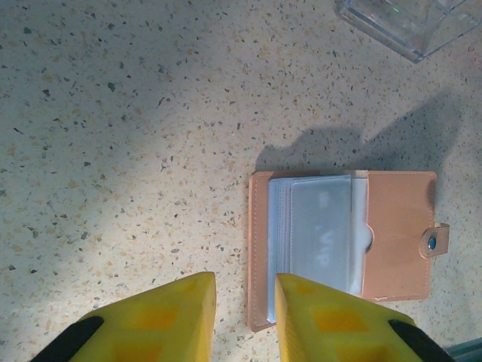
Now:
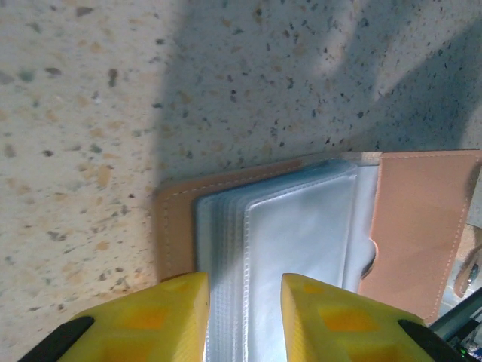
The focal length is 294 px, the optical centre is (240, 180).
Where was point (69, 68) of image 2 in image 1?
[225, 122]
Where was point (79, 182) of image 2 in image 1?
[222, 166]
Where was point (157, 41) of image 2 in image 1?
[255, 113]
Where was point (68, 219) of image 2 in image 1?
[216, 182]
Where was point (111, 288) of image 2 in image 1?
[228, 221]
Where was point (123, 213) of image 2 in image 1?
[236, 184]
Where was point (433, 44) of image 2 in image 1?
[398, 113]
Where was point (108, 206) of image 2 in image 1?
[231, 179]
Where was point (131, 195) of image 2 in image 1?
[240, 176]
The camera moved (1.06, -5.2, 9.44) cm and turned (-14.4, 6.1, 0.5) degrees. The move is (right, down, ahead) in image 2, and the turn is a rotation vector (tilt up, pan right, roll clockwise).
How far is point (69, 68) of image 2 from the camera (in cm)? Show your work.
Same point in image 1: (225, 122)
Lens distortion: small
Without the rotation = (225, 122) rotated by (14.4, -6.1, -0.5) degrees = (190, 38)
Disparity in x = 190 − 69 = 121 px
Pixels from centre = 190 − 240 = -50 px
Depth = (focal length × move right − pixels from centre × move ahead) ÷ disparity = (294 × 1.06 − (-50) × 9.44) ÷ 121 = (311.64 − (-472)) ÷ 121 = 783.64 ÷ 121 = 6.5 cm
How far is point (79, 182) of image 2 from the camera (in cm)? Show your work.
Same point in image 1: (222, 166)
Lens distortion: small
Without the rotation = (222, 166) rotated by (14.4, -6.1, -0.5) degrees = (188, 89)
Disparity in x = 188 − 79 = 109 px
Pixels from centre = 188 − 240 = -52 px
Depth = (focal length × move right − pixels from centre × move ahead) ÷ disparity = (294 × 1.06 − (-52) × 9.44) ÷ 109 = (311.64 − (-490.88)) ÷ 109 = 802.52 ÷ 109 = 7.4 cm
